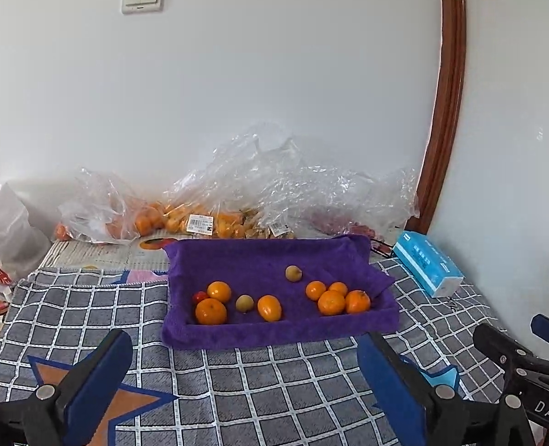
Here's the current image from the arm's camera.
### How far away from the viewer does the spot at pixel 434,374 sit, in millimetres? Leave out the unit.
315

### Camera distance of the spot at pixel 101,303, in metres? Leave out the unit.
0.347

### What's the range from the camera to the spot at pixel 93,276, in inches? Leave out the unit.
15.3

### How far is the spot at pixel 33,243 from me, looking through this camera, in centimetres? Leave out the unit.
46.0

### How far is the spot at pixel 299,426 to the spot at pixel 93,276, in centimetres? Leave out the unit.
38.3

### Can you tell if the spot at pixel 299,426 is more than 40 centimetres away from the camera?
no

